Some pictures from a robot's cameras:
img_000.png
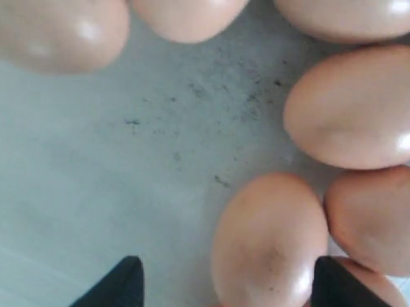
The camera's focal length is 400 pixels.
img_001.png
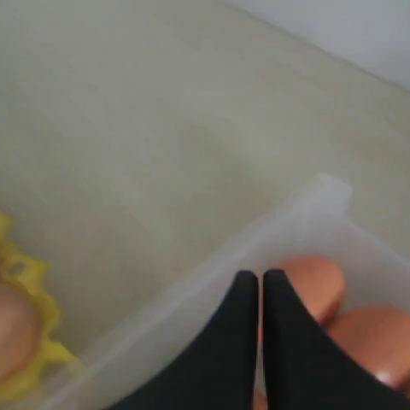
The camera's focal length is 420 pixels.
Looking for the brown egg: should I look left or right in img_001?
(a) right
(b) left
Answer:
a
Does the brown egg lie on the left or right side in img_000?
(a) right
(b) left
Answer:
a
